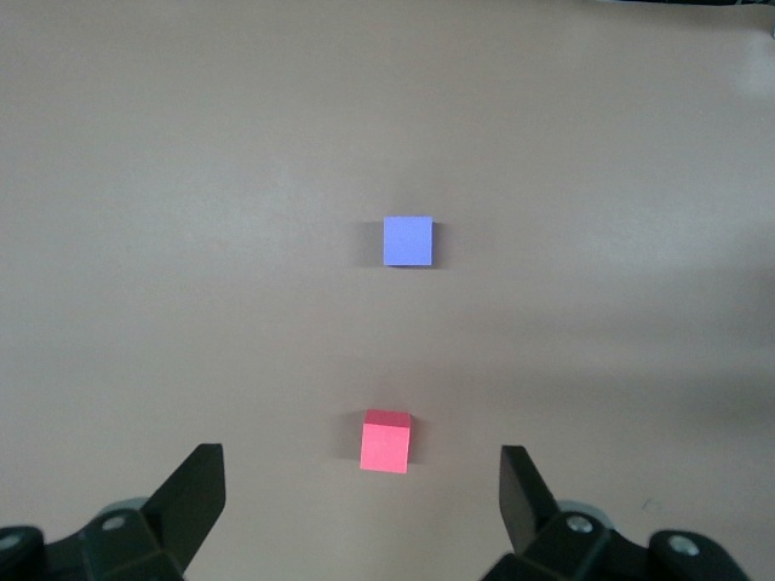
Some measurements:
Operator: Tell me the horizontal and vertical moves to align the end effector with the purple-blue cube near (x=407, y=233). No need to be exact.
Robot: right: 30 mm; up: 103 mm
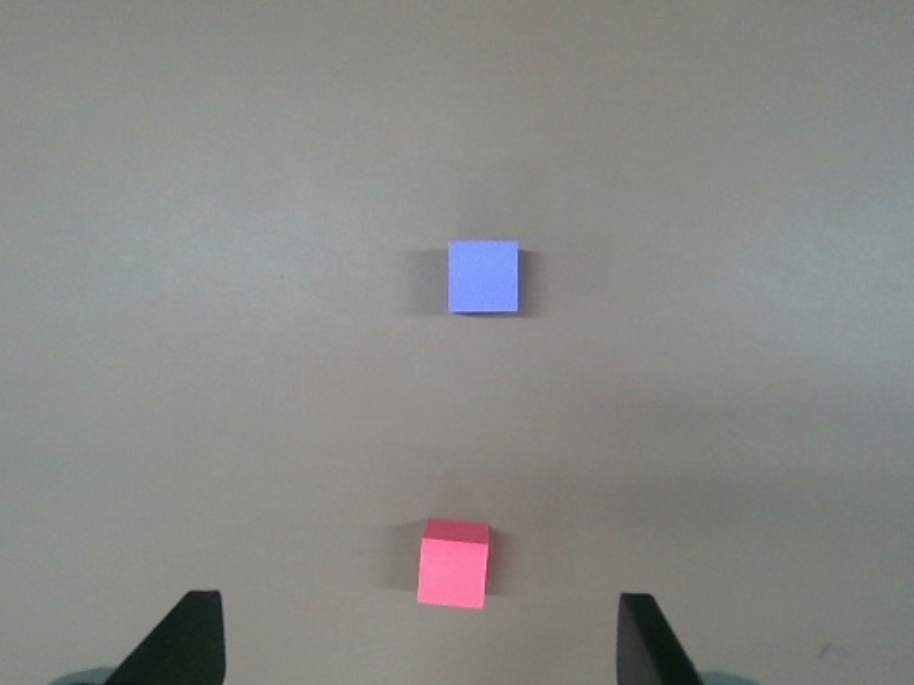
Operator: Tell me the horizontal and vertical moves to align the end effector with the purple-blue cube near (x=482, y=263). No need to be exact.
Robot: right: 26 mm; up: 125 mm
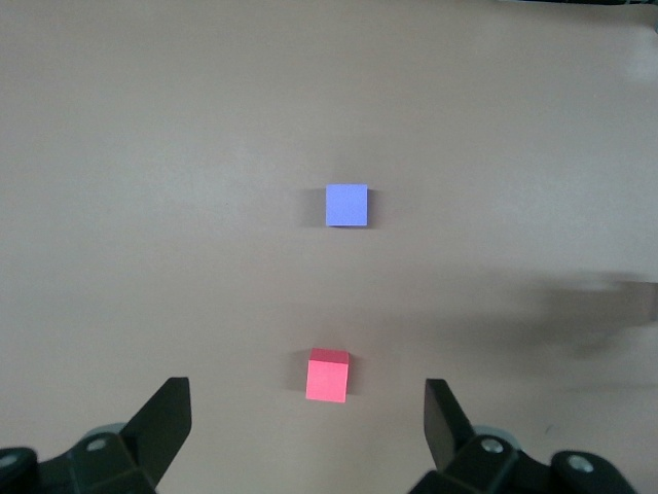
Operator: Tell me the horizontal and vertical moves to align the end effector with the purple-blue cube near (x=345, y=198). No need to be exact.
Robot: right: 30 mm; up: 103 mm
